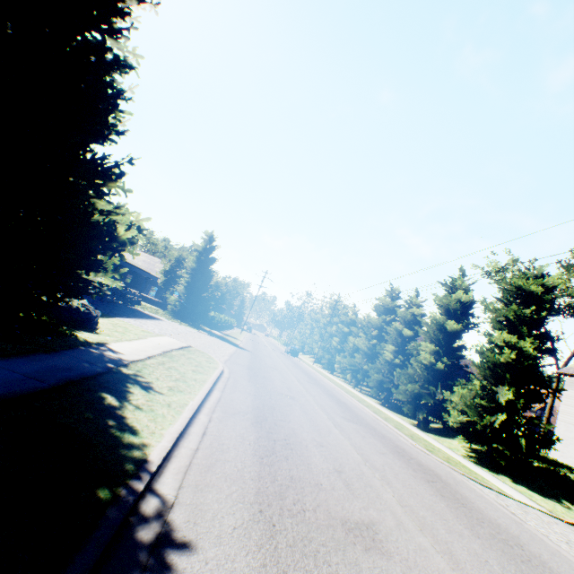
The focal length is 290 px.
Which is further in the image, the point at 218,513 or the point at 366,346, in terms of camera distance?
the point at 366,346

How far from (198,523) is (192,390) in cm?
435

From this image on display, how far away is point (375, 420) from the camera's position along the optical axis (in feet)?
49.4

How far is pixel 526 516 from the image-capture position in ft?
26.9

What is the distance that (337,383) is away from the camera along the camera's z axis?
27.6 metres

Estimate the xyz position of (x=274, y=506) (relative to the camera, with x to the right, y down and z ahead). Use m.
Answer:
(-0.17, 3.00, 3.92)

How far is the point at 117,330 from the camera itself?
1156 cm

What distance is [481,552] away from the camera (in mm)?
4969

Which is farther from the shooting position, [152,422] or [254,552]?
[152,422]

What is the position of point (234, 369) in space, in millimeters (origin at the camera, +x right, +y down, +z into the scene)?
(-2372, 3751, 12977)

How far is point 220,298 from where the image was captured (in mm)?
35562

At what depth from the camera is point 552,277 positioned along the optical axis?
14547 millimetres

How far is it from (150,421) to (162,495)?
62.8 inches

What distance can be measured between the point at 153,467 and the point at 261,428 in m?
3.64

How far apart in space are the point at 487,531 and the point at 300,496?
4641 mm

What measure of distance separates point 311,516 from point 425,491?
454 centimetres

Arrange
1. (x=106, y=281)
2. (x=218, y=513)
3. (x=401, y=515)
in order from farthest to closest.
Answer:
(x=106, y=281) > (x=401, y=515) > (x=218, y=513)

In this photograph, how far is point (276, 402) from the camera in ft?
33.1

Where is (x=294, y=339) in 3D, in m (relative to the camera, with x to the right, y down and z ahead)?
(1.95, 13.39, 73.25)

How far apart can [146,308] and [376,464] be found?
78.0ft

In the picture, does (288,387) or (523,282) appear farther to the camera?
(523,282)

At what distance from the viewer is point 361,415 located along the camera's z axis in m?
14.7

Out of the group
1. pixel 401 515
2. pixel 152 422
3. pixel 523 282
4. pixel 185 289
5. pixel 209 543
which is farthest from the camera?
pixel 185 289
